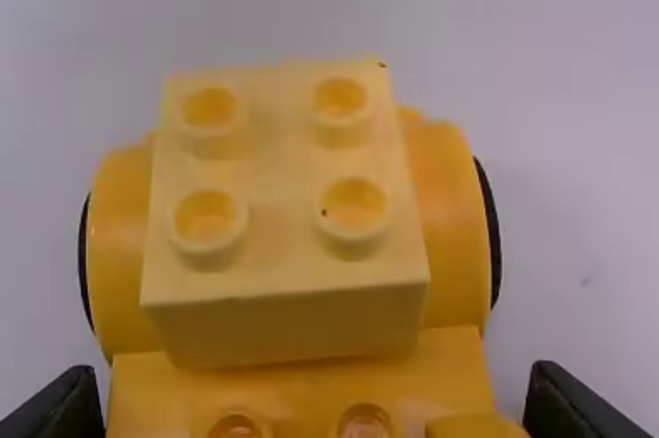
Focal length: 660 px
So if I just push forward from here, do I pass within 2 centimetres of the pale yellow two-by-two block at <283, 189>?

No

